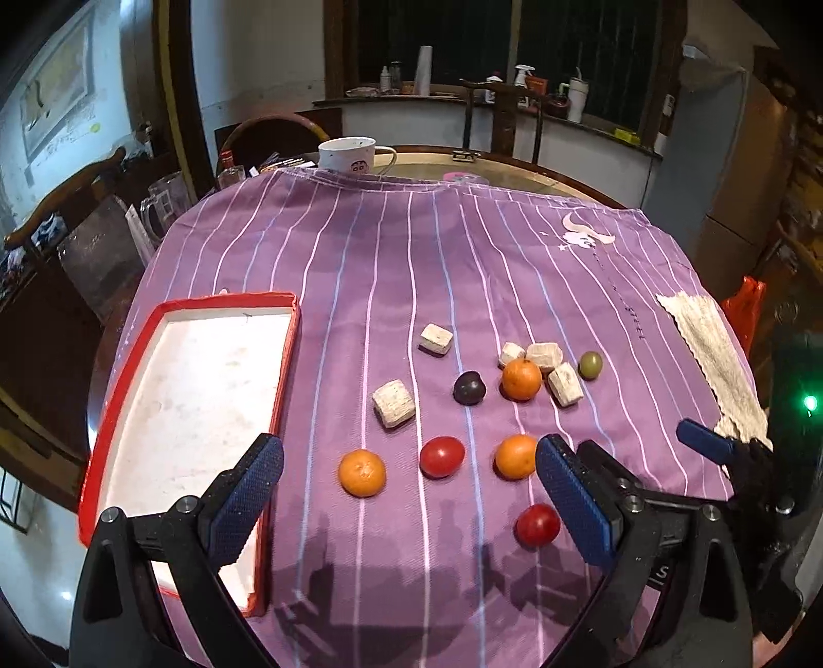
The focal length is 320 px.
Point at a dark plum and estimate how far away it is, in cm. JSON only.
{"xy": [469, 387], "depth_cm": 25.7}
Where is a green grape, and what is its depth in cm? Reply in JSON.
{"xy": [590, 365], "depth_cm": 27.7}
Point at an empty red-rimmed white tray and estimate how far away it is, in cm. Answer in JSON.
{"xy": [191, 391], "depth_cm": 25.9}
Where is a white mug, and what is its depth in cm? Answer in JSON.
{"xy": [347, 153], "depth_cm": 44.8}
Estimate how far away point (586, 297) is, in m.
0.363
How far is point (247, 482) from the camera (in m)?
0.082
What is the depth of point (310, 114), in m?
1.273
